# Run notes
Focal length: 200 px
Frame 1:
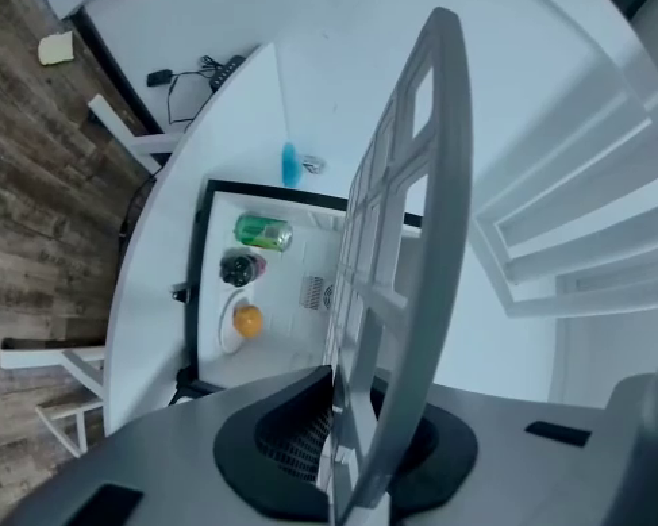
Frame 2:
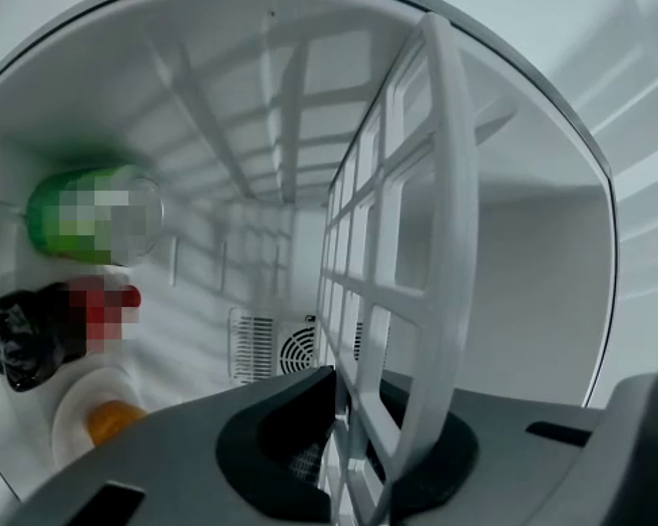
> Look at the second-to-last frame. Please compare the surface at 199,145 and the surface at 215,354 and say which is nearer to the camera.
The surface at 199,145, I think.
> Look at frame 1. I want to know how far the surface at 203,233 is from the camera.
33.4 centimetres from the camera.
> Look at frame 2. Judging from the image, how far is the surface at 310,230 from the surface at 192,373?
About 23.5 centimetres.
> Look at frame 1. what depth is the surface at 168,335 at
31.5 centimetres or so.
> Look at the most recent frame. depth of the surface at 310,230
About 23.8 centimetres.
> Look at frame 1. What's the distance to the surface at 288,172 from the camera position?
74.4 centimetres.
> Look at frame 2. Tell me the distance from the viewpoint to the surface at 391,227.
Its depth is about 7.2 centimetres.
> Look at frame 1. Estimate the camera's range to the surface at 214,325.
About 38.6 centimetres.
